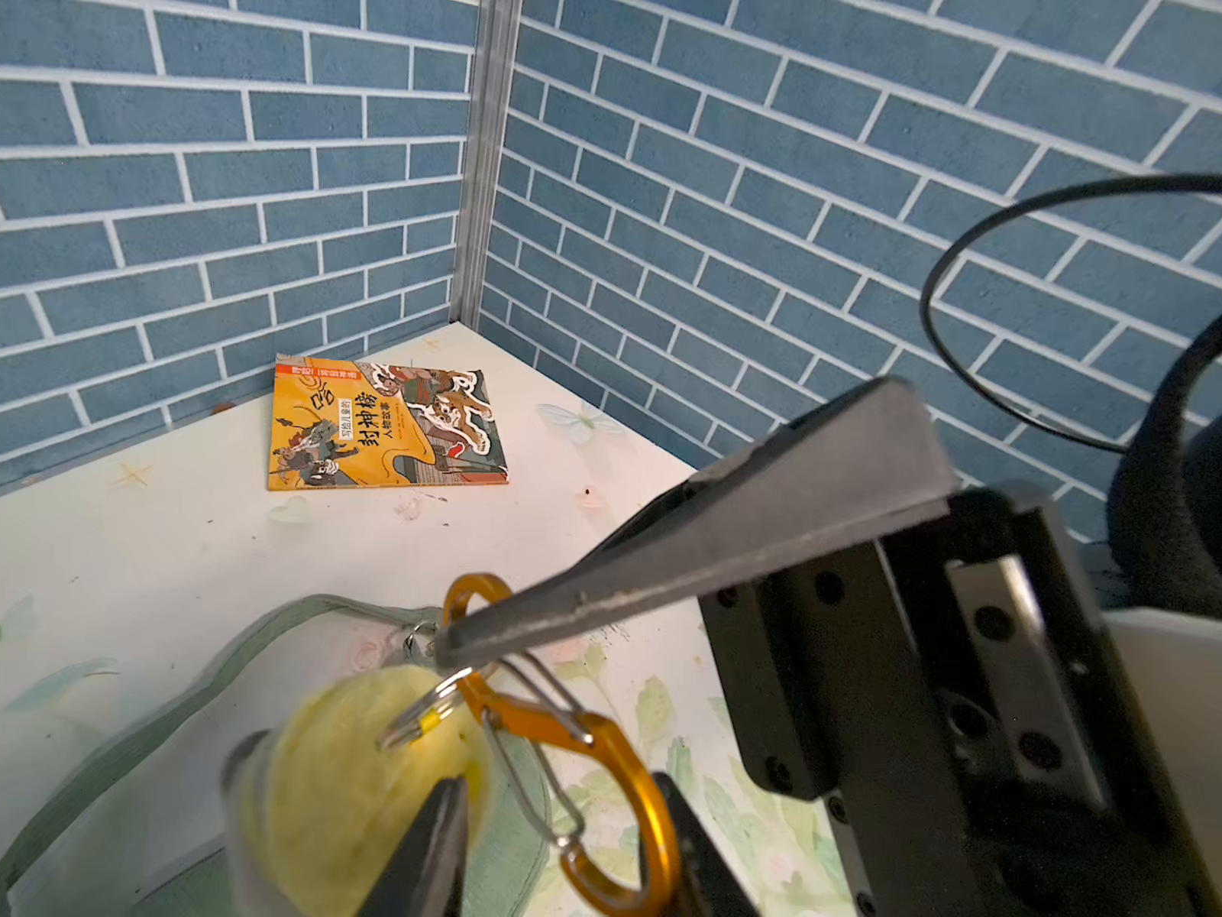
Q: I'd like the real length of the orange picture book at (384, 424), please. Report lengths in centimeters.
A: Looks like 22.5 centimeters.
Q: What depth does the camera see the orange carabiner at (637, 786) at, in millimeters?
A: Approximately 77 millimeters.
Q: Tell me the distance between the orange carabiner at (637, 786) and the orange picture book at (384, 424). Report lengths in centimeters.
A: I'd say 51.0 centimeters.
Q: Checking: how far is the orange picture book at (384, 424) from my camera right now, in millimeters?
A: Its depth is about 538 millimeters.
